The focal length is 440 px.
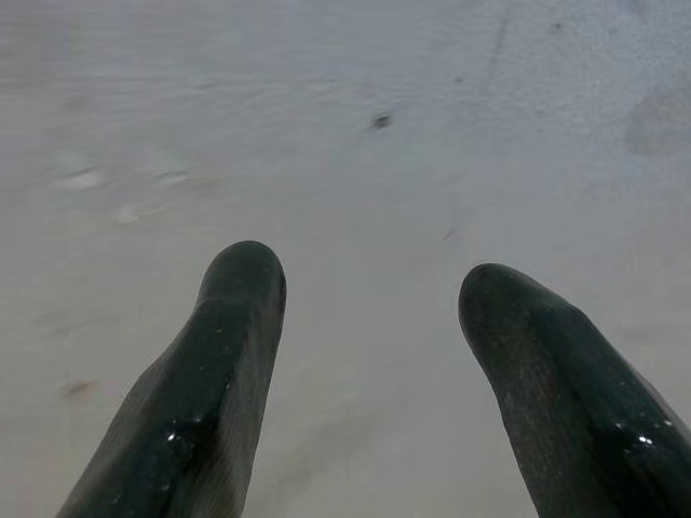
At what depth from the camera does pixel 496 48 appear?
0.23 meters

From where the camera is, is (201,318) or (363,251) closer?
(201,318)

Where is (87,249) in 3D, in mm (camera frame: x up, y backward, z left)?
(5, -249, 149)

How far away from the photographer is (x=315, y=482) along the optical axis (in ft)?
1.30

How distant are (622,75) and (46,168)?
1.040 feet

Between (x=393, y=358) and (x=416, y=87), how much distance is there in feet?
0.64

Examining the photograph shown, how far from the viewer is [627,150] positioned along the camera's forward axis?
27.5 centimetres

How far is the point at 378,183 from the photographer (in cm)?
25.8

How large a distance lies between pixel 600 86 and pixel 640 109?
34mm

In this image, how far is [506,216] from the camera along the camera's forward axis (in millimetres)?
285

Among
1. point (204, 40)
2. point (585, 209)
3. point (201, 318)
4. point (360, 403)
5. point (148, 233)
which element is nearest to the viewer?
point (201, 318)

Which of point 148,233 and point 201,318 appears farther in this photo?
point 148,233

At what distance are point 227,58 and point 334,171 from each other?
0.08 meters

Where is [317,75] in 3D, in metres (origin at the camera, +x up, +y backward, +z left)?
(0.092, -0.219, 0.015)

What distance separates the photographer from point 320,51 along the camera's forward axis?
21.3cm

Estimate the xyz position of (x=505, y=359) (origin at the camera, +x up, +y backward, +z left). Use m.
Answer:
(-0.020, -0.084, -0.030)

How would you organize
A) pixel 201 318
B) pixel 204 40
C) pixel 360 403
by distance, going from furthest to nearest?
pixel 360 403
pixel 204 40
pixel 201 318

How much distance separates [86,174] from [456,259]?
0.22 m

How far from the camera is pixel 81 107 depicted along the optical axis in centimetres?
20.8

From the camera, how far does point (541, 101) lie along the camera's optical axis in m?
0.25

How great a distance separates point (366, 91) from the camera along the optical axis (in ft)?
0.75

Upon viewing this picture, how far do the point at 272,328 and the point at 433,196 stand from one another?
0.20 meters

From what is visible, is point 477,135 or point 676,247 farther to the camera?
point 676,247
